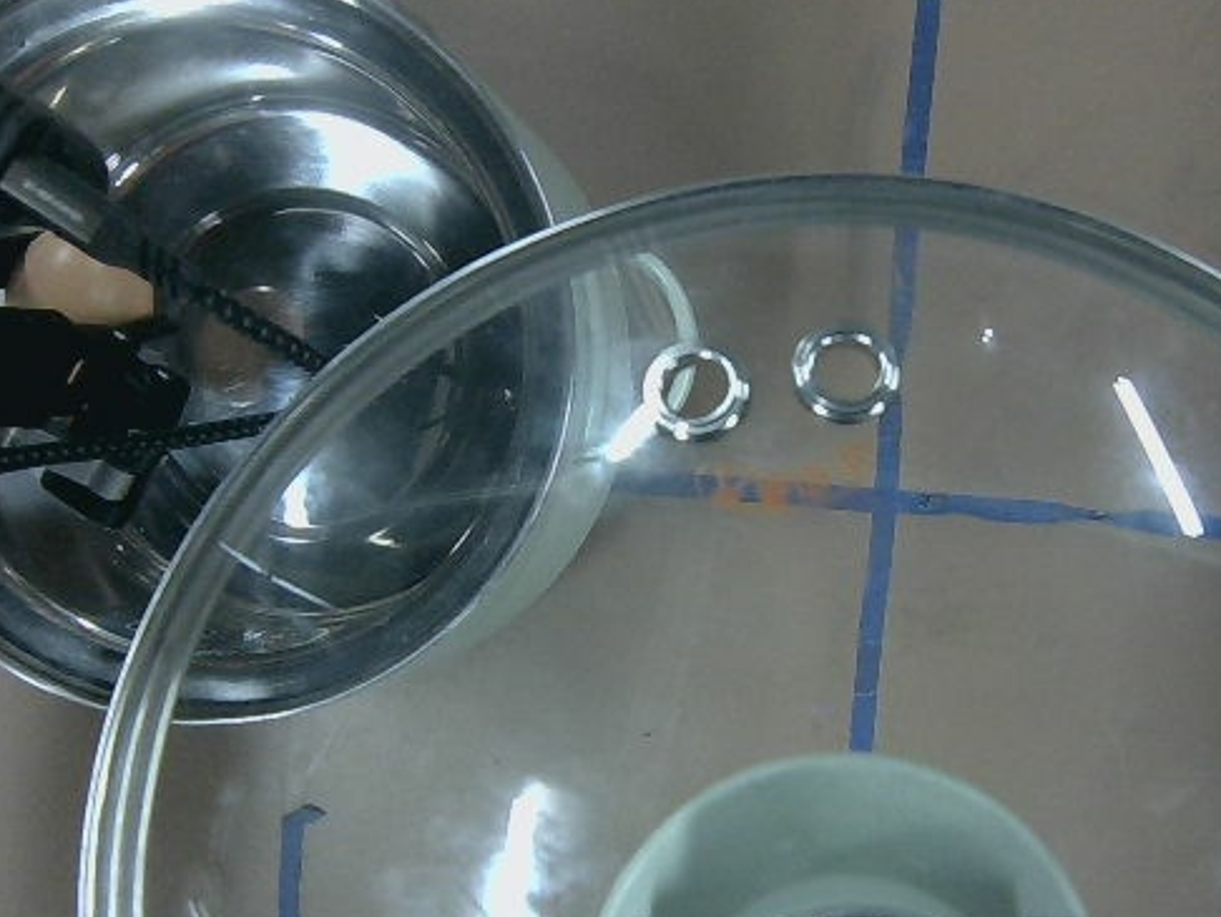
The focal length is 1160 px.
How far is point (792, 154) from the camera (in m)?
0.47
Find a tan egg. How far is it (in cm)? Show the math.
Pixel: (61, 280)
Edges: (21, 264), (134, 320)
Size in the image = √((134 - 21)² + (320 - 264)²) = 126 px
Physical size ≈ 4.0 cm
Distance = focal length · physical size / size in the image = 1160 · 4.0 / 126 = 36.8 cm
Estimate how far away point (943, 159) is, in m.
0.47
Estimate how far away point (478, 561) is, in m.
0.38
